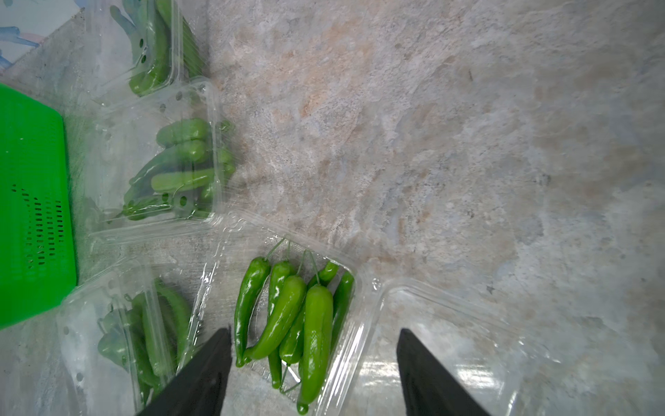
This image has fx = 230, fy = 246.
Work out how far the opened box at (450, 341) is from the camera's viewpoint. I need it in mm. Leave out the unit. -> 184
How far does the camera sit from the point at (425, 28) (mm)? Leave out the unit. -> 205
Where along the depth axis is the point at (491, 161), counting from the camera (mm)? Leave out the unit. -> 182
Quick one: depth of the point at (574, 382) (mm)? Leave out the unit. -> 158
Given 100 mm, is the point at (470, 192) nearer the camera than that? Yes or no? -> no
